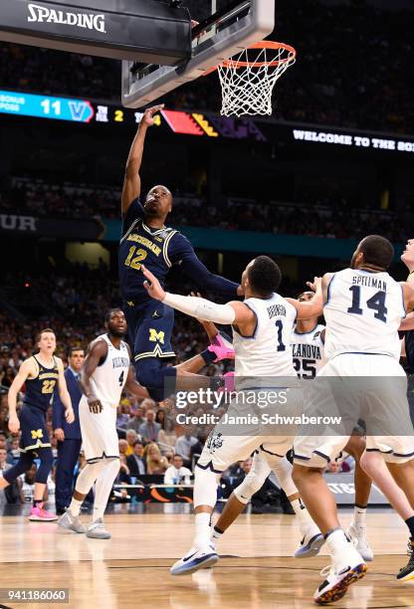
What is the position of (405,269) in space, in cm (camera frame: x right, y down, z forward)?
(715, -127, 3291)

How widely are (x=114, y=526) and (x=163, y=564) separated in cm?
354

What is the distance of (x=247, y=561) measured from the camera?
7.11 metres

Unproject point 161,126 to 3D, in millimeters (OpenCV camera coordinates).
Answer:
(-1294, -5078, 26109)

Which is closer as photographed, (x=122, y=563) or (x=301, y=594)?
(x=301, y=594)

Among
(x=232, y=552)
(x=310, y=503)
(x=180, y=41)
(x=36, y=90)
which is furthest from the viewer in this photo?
(x=36, y=90)

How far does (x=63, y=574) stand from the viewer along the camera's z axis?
6.14 metres

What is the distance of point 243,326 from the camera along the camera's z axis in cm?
611

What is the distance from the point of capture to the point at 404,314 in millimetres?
5812

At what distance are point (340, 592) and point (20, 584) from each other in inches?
77.1

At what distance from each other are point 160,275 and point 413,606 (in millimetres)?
3242

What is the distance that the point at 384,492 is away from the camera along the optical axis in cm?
617

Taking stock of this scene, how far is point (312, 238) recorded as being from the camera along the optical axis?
97.0ft

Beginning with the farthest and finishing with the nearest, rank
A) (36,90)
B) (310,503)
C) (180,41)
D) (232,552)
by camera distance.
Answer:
(36,90)
(232,552)
(180,41)
(310,503)

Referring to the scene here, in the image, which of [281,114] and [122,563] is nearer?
[122,563]

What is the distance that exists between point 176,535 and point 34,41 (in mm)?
5406

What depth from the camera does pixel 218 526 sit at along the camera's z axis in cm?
711

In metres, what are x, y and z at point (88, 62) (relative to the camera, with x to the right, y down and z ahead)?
(-3.65, -7.43, 28.00)

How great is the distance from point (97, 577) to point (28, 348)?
15.0 metres

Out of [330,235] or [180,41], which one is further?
[330,235]

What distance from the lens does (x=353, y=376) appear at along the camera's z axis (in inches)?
218

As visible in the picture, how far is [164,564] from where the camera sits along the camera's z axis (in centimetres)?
686

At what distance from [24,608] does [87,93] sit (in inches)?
928
